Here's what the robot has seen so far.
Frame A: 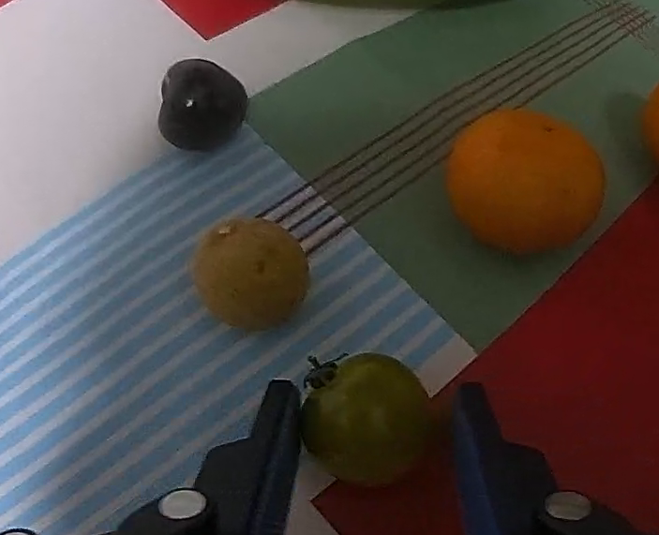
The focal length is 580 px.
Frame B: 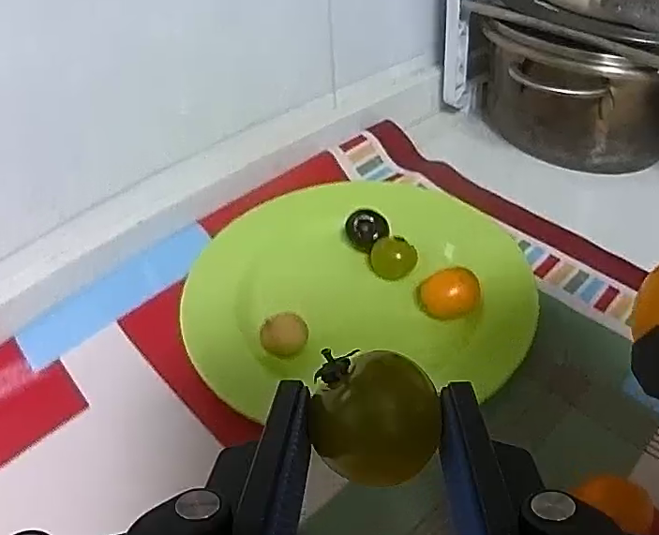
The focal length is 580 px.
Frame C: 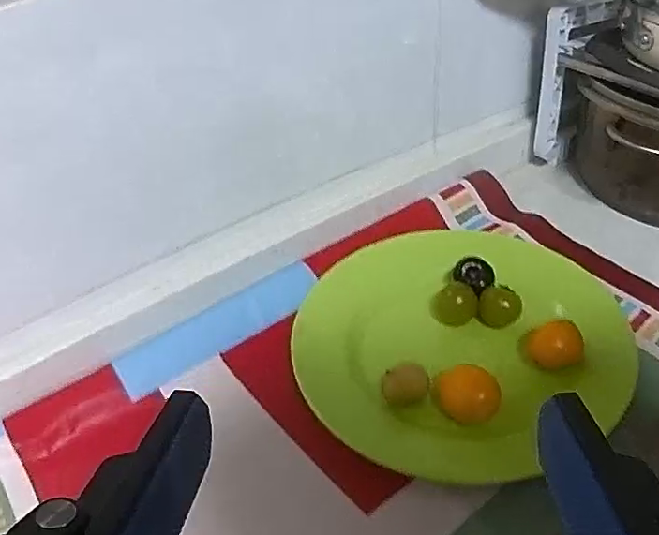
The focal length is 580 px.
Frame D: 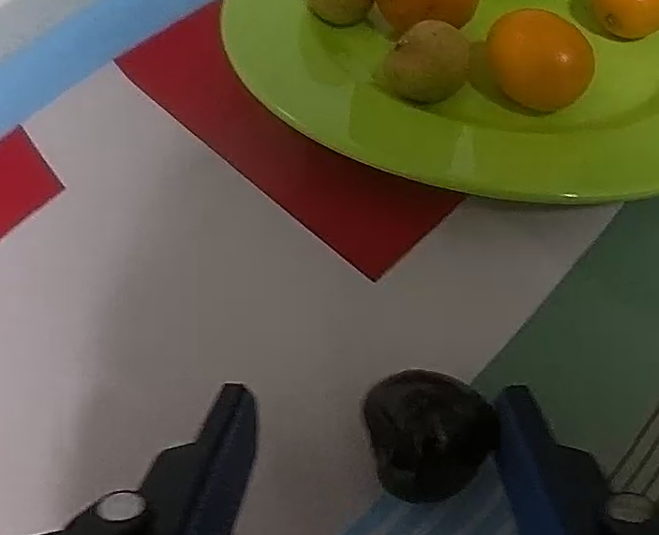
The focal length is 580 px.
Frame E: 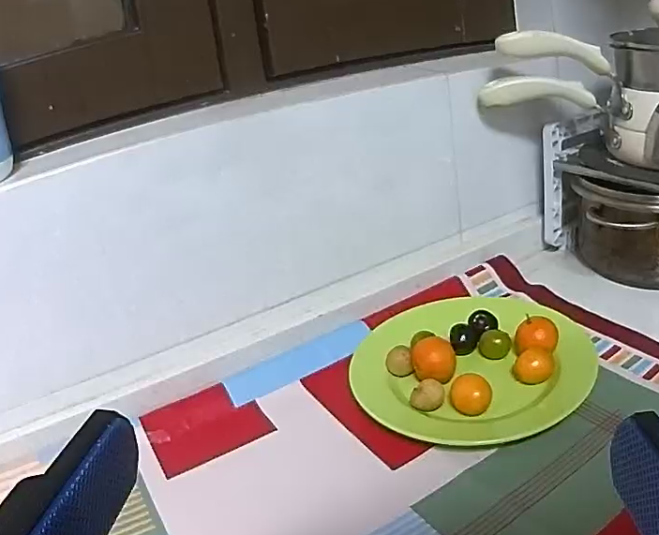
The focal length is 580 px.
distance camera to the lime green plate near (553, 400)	0.438 meters.
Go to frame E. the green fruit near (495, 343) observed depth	0.509 meters.
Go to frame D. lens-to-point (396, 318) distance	0.149 meters.
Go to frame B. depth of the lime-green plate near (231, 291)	0.370 meters.
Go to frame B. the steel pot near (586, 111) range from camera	0.425 meters.
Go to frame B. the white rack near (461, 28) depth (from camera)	0.486 meters.
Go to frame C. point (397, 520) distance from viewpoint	0.280 meters.
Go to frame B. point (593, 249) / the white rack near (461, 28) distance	0.239 meters.
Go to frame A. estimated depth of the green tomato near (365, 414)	0.111 meters.
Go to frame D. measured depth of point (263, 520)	0.123 meters.
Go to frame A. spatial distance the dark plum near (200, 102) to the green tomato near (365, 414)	0.101 meters.
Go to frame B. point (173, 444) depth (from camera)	0.302 meters.
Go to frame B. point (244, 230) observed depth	0.409 meters.
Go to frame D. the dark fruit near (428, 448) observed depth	0.108 meters.
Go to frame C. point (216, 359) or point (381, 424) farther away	Point (216, 359).
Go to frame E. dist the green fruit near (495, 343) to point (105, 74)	0.436 meters.
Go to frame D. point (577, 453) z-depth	0.089 meters.
